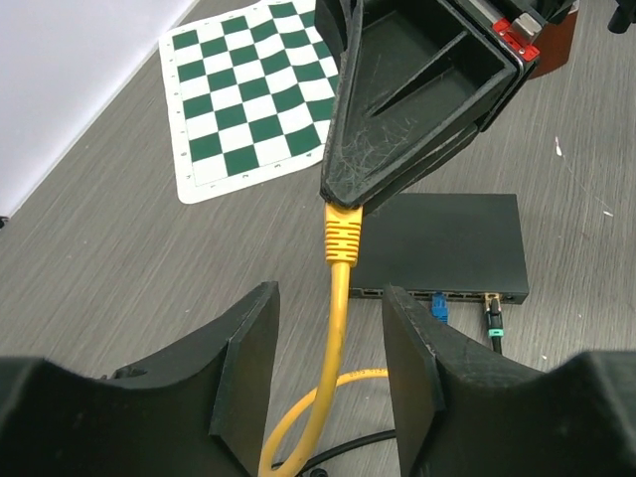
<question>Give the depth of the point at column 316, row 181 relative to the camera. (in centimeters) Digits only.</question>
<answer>46.4</answer>
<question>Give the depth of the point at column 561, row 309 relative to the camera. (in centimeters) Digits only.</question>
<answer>35.3</answer>
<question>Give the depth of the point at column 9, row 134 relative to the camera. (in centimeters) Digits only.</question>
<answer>49.8</answer>
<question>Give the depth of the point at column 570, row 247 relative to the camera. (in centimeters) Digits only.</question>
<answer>38.0</answer>
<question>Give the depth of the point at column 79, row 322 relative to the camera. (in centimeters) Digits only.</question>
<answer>42.1</answer>
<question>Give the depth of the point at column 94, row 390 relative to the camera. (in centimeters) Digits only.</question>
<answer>4.2</answer>
